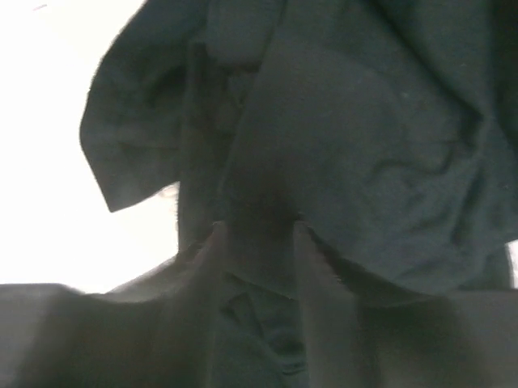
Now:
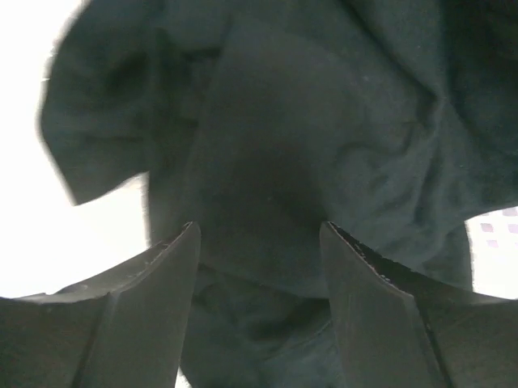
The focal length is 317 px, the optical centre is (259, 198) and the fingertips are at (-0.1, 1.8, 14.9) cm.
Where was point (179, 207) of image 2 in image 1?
[212, 214]
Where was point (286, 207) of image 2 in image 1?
[318, 224]
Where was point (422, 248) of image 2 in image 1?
[459, 270]
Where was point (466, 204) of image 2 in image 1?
[509, 226]
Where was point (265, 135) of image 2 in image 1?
[300, 150]
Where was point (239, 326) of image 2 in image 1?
[265, 339]
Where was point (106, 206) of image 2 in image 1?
[140, 213]
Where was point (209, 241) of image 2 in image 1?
[237, 250]
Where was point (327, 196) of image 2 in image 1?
[360, 214]
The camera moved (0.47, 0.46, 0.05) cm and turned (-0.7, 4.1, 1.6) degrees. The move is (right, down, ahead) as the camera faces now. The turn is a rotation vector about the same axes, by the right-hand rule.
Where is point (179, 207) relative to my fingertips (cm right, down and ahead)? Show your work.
Match in image 1: (212, 214)
Lens distortion: small
Without the rotation = (212, 214) rotated by (0.7, -4.1, -1.6) degrees = (189, 212)
Shift in x = 189 − 179 = 10 px
Pixels from centre = 189 − 259 = -70 px
Depth = (focal length × move right − pixels from centre × move ahead) ÷ shift = (317 × 0.47 − (-70) × 0.05) ÷ 10 = (148.99 − (-3.5)) ÷ 10 = 152.49 ÷ 10 = 15.2 cm
Right of the camera = (x − centre x) × depth ÷ focal length = (179 − 259) × 15.2 ÷ 317 = -3.8 cm
Down from the camera = (y − centre y) × depth ÷ focal length = (207 − 198) × 15.2 ÷ 317 = 0.4 cm
From the fingertips = (right, down, depth) − fingertips = (-3.8, 0.4, 15.2) − (-0.1, 1.8, 14.9) = (-3.7, -1.4, 0.3) cm
Would closing now pinch that exact spot? maybe
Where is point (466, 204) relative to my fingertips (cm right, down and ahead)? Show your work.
Match in image 1: (509, 226)
Lens distortion: small
Without the rotation = (509, 226) rotated by (0.7, -4.1, -1.6) degrees = (475, 214)
Shift in y = 214 − 204 = 10 px
Pixels from centre = 214 − 198 = 16 px
Depth = (focal length × move down − pixels from centre × move ahead) ÷ shift = (317 × 0.46 − 16 × 0.05) ÷ 10 = (145.82 − 0.8) ÷ 10 = 145.02 ÷ 10 = 14.5 cm
Right of the camera = (x − centre x) × depth ÷ focal length = (466 − 259) × 14.5 ÷ 317 = 9.5 cm
Down from the camera = (y − centre y) × depth ÷ focal length = (204 − 198) × 14.5 ÷ 317 = 0.3 cm
From the fingertips = (right, down, depth) − fingertips = (9.5, 0.3, 14.5) − (-0.1, 1.8, 14.9) = (9.6, -1.5, -0.4) cm
Would closing now pinch that exact spot? no
